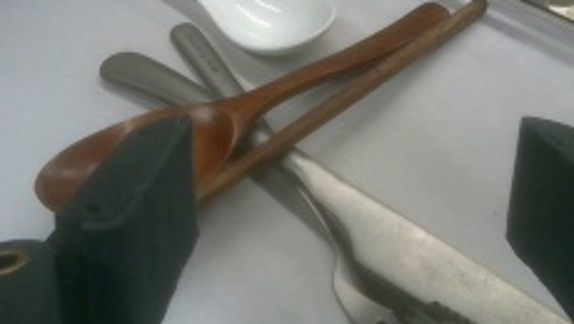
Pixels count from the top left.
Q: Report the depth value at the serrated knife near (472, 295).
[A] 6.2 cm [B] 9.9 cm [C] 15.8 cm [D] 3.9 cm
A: C
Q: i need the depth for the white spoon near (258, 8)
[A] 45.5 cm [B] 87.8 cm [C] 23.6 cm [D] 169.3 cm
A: C
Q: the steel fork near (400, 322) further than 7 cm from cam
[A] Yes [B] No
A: A
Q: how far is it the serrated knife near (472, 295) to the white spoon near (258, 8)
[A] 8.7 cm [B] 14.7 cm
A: B
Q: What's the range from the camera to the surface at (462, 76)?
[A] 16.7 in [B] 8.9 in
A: B
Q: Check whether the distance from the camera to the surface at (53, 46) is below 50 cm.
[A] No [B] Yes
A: B
